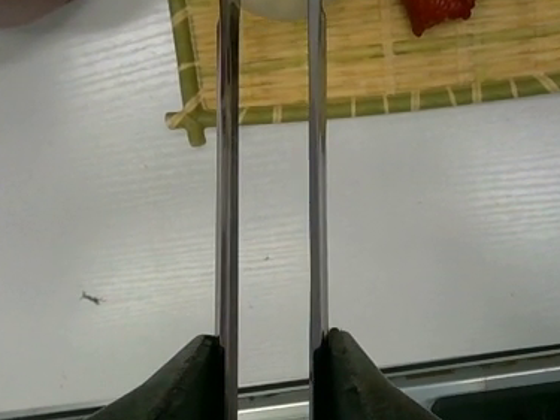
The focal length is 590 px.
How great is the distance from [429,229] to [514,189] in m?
0.049

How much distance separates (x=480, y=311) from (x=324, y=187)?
4.50 inches

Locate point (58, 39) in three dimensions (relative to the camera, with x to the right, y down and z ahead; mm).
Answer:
(-119, -91, 332)

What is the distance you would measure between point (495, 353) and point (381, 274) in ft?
0.272

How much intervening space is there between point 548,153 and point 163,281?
0.748 ft

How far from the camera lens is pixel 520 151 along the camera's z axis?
30.7 cm

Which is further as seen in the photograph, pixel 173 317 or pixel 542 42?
pixel 173 317

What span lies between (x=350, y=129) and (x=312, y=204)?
44 mm

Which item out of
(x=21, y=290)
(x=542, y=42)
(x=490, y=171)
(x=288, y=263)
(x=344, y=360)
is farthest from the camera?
(x=21, y=290)

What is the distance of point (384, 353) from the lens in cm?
34.6

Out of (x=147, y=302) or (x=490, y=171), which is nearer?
(x=490, y=171)

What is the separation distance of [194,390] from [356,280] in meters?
0.235

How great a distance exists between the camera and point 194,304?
35.8 centimetres

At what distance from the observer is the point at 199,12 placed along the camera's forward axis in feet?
1.008

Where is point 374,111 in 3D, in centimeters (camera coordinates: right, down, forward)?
(4.8, -4.9, 30.4)

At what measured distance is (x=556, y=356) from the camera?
330 millimetres

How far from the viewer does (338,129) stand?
31.8 cm

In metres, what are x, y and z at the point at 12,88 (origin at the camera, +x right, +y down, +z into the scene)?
(-0.150, -0.067, 0.342)

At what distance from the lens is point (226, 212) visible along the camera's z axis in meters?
0.335

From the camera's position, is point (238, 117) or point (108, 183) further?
point (108, 183)

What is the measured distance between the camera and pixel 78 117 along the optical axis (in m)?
0.341

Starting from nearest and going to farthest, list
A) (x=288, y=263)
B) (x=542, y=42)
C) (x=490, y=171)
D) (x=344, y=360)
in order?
1. (x=344, y=360)
2. (x=542, y=42)
3. (x=490, y=171)
4. (x=288, y=263)

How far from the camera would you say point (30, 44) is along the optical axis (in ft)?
1.097
